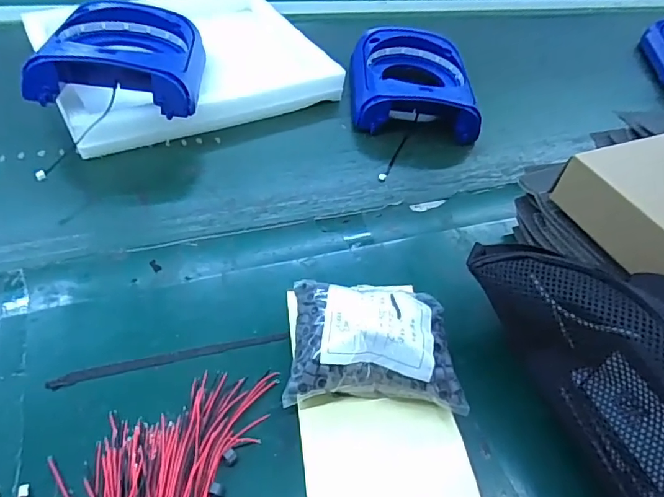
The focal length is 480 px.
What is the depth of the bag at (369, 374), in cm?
38.6
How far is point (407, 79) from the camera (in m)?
0.660
